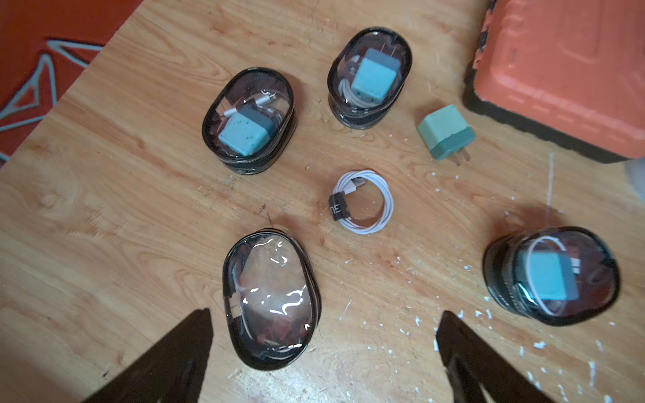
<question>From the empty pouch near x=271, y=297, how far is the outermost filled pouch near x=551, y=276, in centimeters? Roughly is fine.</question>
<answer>26</answer>
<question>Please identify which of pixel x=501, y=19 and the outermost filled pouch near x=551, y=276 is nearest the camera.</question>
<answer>outermost filled pouch near x=551, y=276</answer>
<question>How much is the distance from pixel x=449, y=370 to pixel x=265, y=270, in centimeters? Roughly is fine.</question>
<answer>18</answer>
